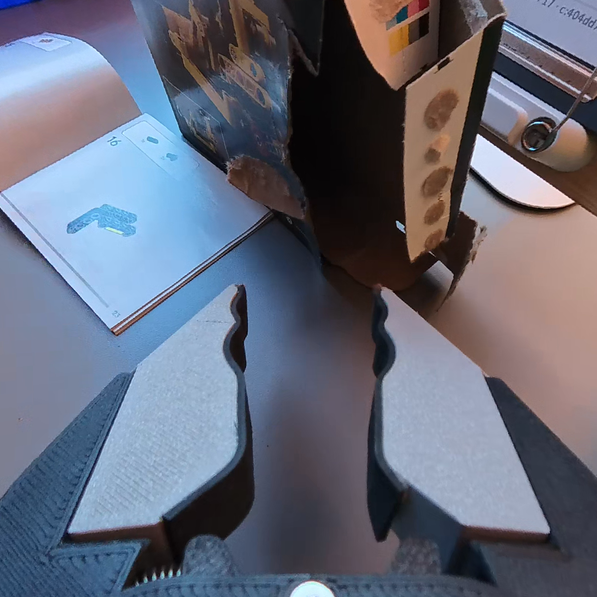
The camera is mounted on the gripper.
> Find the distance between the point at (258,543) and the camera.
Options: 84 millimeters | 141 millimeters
141 millimeters
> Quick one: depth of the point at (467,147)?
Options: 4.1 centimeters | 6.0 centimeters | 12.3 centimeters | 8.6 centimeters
12.3 centimeters
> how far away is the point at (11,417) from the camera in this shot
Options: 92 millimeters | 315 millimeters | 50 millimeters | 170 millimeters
170 millimeters
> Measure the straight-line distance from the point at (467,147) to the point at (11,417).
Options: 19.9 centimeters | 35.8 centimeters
19.9 centimeters
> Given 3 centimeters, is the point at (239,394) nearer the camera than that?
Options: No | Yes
No
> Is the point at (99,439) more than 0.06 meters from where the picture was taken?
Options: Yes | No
Yes
